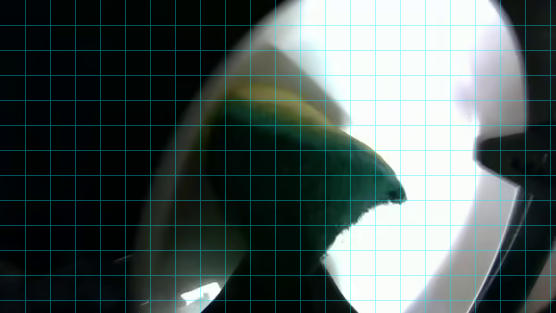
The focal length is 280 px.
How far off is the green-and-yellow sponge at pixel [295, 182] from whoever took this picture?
0.079 metres
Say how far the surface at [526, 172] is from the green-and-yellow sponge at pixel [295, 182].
0.128 metres
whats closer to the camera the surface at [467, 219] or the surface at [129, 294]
The surface at [129, 294]
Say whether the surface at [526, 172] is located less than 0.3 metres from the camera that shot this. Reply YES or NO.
YES
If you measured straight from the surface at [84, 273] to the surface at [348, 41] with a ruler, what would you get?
0.114 metres
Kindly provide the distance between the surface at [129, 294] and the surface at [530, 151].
0.180 metres
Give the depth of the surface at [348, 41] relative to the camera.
0.102 metres
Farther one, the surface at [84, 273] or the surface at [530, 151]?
The surface at [530, 151]
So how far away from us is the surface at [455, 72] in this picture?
0.129 metres
